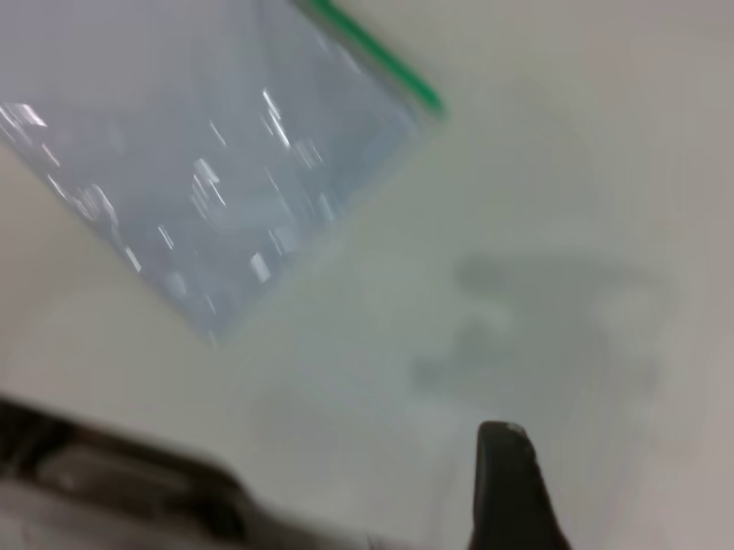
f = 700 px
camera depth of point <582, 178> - 48.4 cm
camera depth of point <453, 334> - 49.3 cm
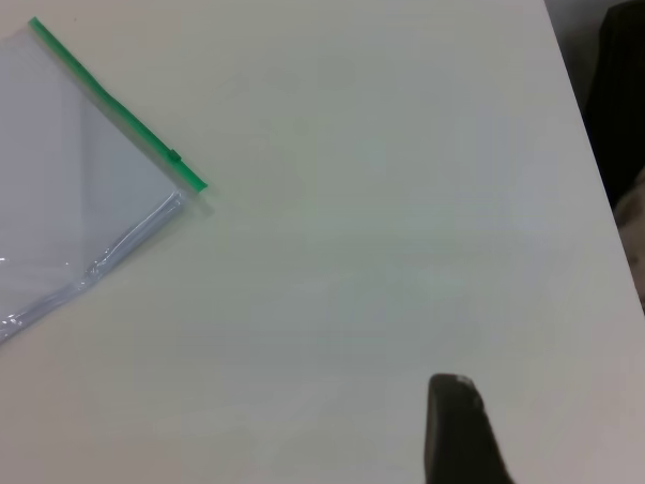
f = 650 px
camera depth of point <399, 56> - 67.8 cm
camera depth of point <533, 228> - 57.0 cm
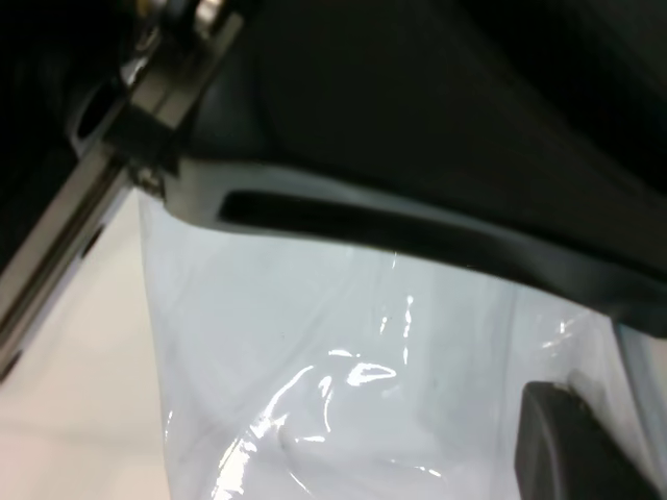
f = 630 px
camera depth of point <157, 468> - 25.7 cm
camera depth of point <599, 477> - 9.1 cm
